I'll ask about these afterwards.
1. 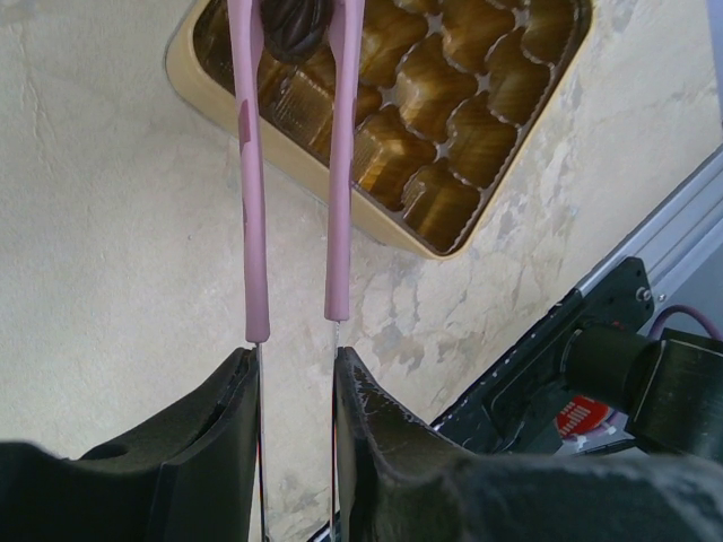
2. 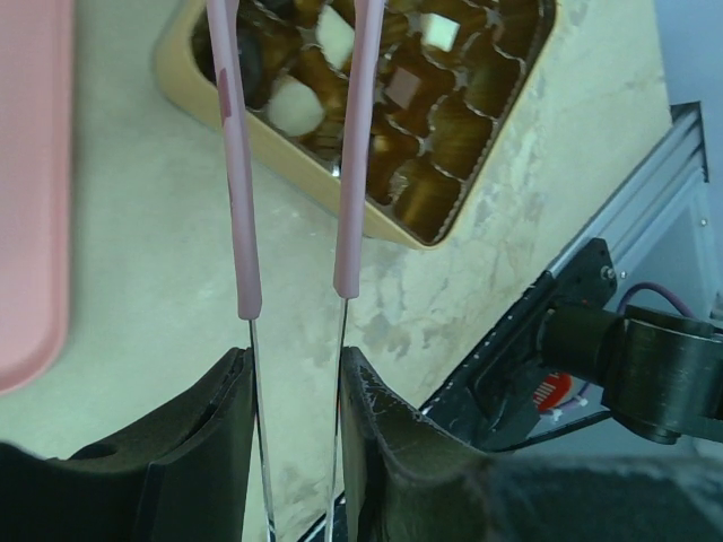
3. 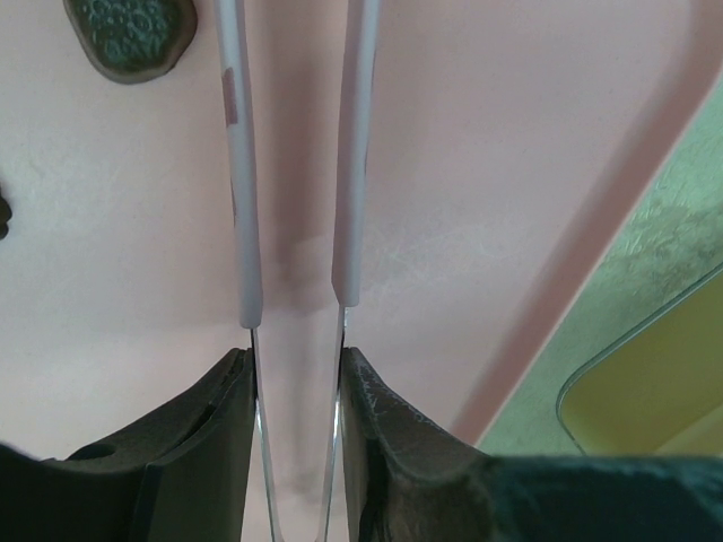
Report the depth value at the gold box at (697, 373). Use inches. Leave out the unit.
7.2

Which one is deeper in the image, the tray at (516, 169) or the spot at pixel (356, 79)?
tray at (516, 169)

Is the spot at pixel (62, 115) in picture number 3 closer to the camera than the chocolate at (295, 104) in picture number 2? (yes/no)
Yes

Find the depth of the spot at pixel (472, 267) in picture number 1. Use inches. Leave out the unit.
14.4

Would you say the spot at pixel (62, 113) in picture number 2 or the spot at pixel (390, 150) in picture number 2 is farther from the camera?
spot at pixel (390, 150) in picture number 2

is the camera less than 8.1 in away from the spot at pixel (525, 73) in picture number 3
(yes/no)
Yes

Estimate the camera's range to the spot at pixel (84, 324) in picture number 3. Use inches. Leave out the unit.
5.9

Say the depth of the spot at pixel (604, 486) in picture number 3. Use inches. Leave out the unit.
1.3

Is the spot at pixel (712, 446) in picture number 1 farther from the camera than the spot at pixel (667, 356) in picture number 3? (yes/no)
Yes

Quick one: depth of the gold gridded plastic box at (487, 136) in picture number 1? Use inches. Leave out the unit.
11.5

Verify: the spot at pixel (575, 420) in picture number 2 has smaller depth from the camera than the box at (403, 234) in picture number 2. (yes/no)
No

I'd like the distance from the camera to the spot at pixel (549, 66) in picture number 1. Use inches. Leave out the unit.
11.5

